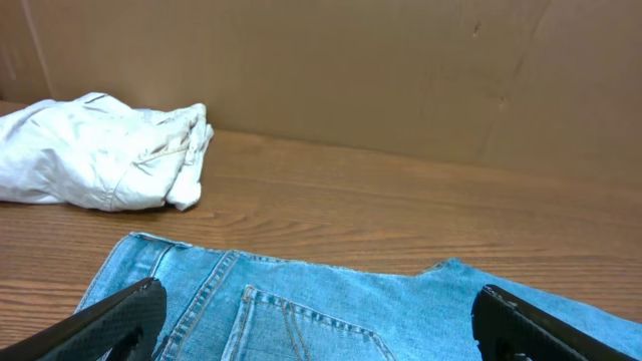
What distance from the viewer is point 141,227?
348mm

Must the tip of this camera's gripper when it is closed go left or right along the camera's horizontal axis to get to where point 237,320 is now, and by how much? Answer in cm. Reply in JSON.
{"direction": "left", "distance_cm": 6.8}

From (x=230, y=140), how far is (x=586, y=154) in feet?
2.294

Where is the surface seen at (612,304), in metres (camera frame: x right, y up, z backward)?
(0.325, -0.138, -0.363)

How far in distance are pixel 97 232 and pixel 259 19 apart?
0.378m

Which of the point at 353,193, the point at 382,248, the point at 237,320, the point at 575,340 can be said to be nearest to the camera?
the point at 575,340

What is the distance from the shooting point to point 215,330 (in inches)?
9.78

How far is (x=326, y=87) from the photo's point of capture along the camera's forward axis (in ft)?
1.868

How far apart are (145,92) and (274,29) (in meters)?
0.255

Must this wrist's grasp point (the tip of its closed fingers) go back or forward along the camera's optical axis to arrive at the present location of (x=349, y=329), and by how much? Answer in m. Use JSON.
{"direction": "forward", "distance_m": 0.174}

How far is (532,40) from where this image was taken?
0.534m

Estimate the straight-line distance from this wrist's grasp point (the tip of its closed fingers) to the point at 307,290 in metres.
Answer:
0.212

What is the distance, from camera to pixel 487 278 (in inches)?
13.59

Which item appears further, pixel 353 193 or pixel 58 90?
pixel 58 90

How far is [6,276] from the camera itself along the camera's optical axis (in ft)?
0.885

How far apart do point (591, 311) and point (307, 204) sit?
0.330 m

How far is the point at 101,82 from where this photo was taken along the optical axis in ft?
1.831

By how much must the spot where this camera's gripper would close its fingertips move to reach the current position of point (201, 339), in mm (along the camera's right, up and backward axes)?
(-90, -83, -145)

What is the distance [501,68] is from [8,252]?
0.697 metres

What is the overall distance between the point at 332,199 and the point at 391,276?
0.159 meters

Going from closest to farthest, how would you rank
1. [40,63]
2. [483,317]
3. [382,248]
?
[483,317], [382,248], [40,63]

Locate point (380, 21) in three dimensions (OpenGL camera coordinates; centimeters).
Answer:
(9.0, 25.4, -51.3)

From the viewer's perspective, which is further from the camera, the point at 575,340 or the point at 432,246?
the point at 432,246

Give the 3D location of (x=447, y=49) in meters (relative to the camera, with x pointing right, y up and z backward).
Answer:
(0.207, 0.219, -0.538)

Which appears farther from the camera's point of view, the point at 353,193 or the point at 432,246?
the point at 353,193

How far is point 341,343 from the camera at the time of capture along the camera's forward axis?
25.5 cm

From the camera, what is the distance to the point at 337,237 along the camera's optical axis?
0.389 meters
